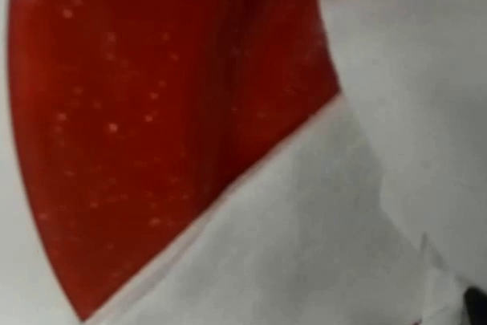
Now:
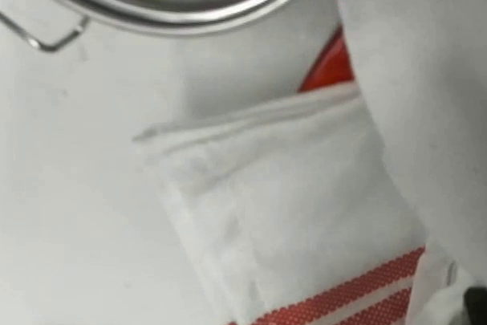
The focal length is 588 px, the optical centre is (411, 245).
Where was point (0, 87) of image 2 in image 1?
out of view
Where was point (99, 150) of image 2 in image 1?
out of view
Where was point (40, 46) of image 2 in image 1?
out of view
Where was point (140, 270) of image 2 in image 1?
out of view
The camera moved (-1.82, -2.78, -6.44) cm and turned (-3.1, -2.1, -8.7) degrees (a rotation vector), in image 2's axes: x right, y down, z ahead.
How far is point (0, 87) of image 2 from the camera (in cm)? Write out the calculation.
In image 1: out of view, so can't triangulate
Depth by eye ≈ 18.2 cm
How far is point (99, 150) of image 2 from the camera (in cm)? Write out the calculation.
In image 1: out of view, so can't triangulate
Depth by eye ≈ 19.5 cm
